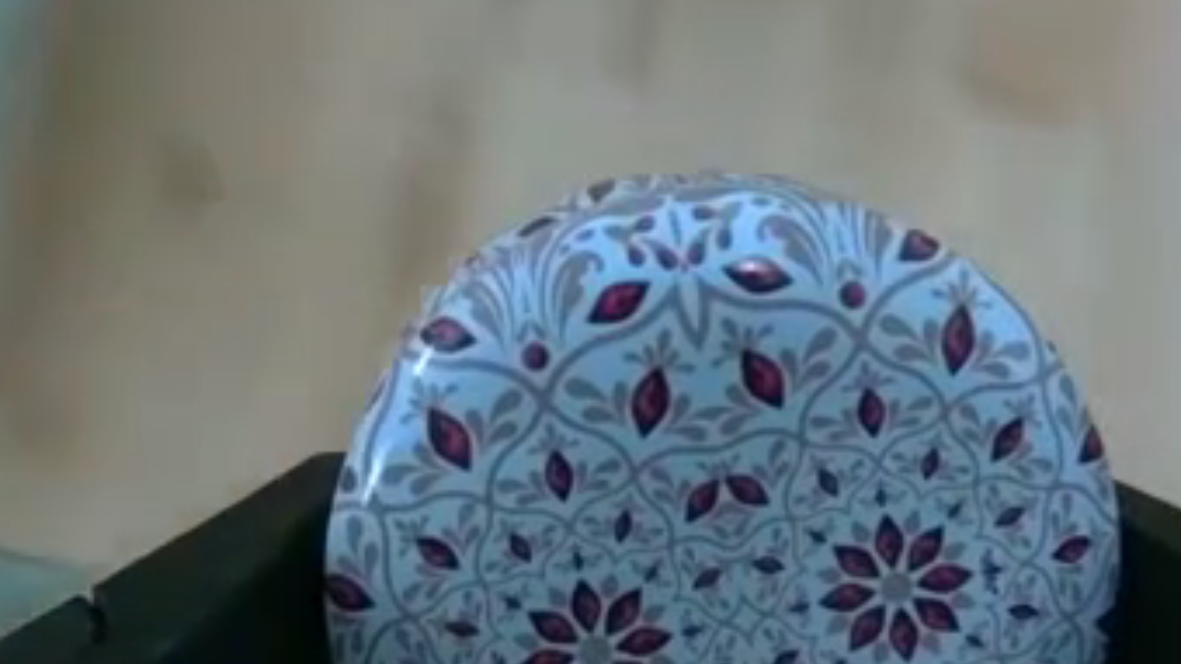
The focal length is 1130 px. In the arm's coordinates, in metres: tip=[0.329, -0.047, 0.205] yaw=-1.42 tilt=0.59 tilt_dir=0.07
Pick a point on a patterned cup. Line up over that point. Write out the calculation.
Patterned cup: at (731, 537)
Spot straight below the gripper: (700, 506)
Offset right in the picture ~ -0.002 m
Offset up in the picture ~ -0.004 m
Picture right, in the arm's axes = (cos(yaw), sin(yaw)) = (cos(-1.42), sin(-1.42)) = (0.150, -0.989)
Picture up, in the arm's axes = (-sin(yaw), cos(yaw)) = (0.989, 0.150)
Move = offset right * picture right + offset up * picture up = -0.002 * (0.150, -0.989) + (-0.004) * (0.989, 0.150) = (-0.004, 0.001) m
New position = tip + move = (0.329, -0.047) + (-0.004, 0.001) = (0.325, -0.046) m
Length of the move = sqrt((-0.004)**2 + 0.001**2) = 0.004 m
Already lined up (within 0.02 m)? 0.004 < 0.02, so yes
